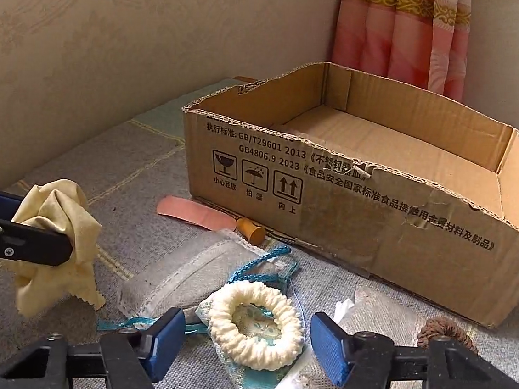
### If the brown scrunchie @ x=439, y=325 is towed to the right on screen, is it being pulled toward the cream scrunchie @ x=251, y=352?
No

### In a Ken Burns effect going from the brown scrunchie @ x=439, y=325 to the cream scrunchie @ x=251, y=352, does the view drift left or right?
Left

